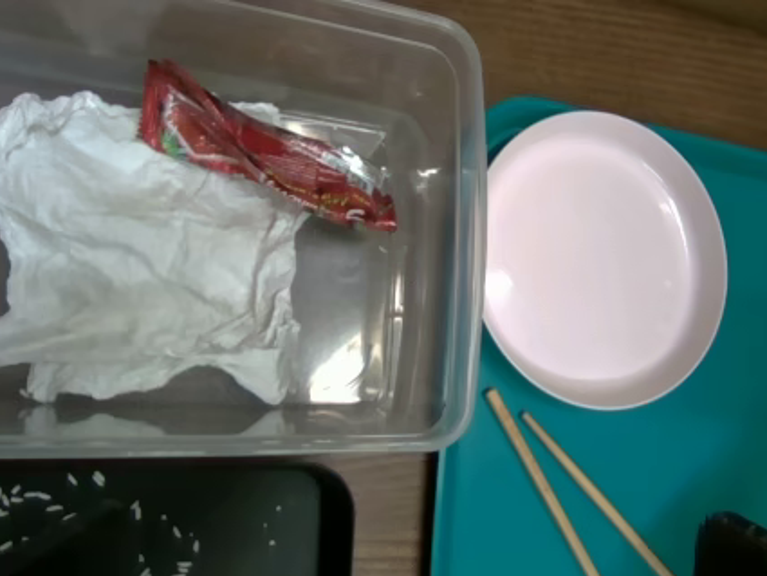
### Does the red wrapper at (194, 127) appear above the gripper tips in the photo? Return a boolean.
True.

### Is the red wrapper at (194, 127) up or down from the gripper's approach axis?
You'd move up.

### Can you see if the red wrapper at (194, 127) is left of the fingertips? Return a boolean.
True

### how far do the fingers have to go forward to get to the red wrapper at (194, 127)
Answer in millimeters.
Roughly 225 mm ahead of the tips.

